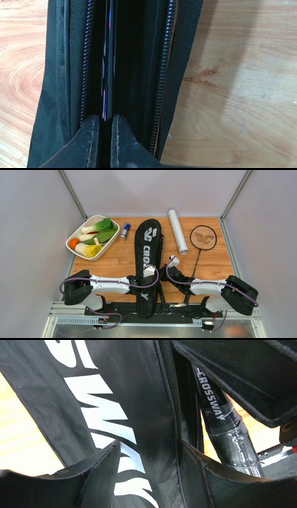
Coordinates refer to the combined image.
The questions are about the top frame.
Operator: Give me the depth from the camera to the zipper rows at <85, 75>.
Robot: 4.8 inches
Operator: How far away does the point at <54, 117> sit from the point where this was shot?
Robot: 9.7 inches
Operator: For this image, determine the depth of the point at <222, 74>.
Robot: 7.1 inches
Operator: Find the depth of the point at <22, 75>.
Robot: 11.1 inches
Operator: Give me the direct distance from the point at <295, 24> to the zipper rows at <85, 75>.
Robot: 4.6 inches
